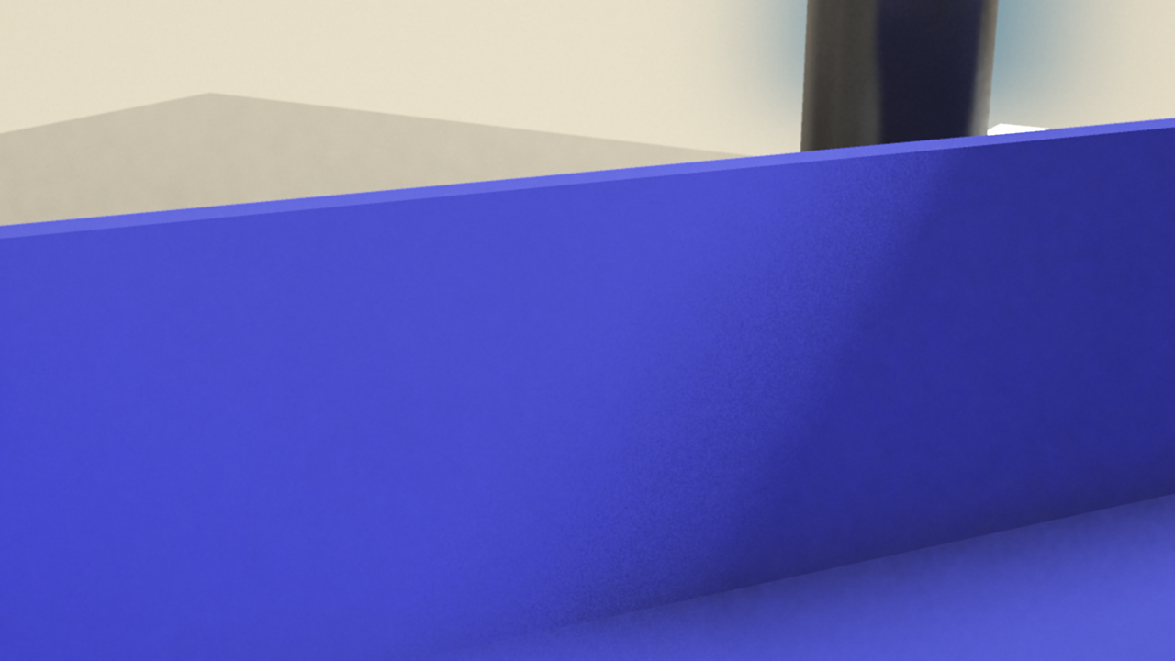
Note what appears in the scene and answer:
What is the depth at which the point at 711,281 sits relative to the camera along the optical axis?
10.03 inches

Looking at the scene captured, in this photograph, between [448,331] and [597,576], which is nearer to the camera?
[448,331]

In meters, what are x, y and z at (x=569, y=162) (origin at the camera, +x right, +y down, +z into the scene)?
(-0.056, -0.527, 5.103)

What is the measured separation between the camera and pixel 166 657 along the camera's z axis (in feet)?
0.76

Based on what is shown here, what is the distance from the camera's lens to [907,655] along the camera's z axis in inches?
9.94

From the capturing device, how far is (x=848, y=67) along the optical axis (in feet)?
1.30

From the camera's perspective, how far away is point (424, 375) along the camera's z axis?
238mm

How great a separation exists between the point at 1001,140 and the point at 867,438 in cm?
5.5

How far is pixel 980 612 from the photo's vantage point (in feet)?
0.87

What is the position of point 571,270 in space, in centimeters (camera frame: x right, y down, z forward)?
(-0.2, -0.9, 24.3)

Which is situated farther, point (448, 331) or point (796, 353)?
point (796, 353)

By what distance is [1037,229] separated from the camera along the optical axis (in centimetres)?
28.1

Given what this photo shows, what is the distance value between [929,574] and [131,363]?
0.458ft

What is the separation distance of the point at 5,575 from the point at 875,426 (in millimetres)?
141

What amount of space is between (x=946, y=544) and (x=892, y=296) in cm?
5.0

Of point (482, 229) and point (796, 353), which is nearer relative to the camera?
point (482, 229)

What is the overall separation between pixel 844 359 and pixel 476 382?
66 millimetres

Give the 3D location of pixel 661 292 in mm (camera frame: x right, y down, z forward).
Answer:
(11, -6, 251)

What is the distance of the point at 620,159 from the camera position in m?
5.15

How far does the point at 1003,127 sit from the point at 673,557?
1.589ft

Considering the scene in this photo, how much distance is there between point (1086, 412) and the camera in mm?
298
